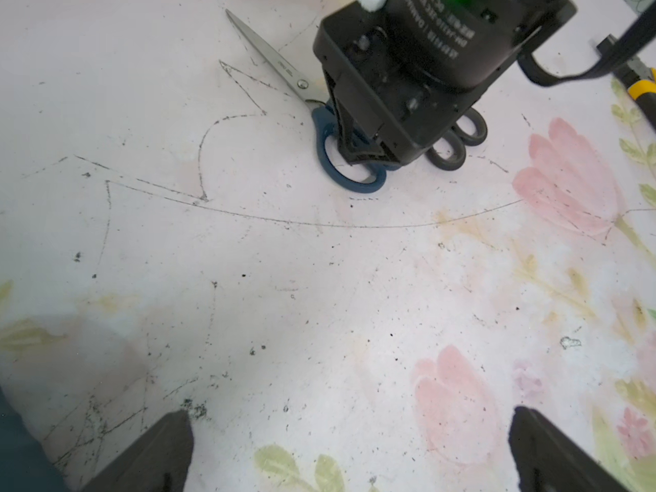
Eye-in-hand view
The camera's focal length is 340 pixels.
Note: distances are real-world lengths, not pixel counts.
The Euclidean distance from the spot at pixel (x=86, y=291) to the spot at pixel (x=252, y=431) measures eleven centimetres.
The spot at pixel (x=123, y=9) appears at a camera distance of twenty-four centimetres.
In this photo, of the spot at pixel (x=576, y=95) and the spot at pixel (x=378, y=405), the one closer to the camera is the spot at pixel (x=378, y=405).
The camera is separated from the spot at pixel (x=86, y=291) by nineteen centimetres.
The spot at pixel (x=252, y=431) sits nineteen centimetres from the camera.
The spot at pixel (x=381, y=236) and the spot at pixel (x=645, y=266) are twenty-three centimetres apart.
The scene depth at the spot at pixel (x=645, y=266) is twenty-seven centimetres.
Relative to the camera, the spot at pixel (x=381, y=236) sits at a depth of twenty-three centimetres.
